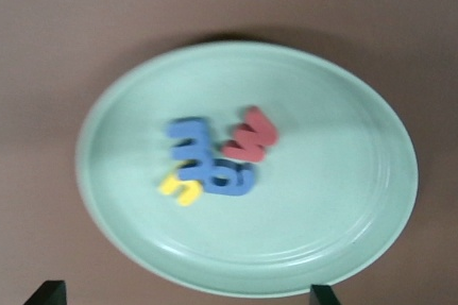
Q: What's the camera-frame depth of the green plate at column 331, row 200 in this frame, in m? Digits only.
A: 0.27
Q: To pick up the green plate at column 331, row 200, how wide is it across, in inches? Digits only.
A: 8
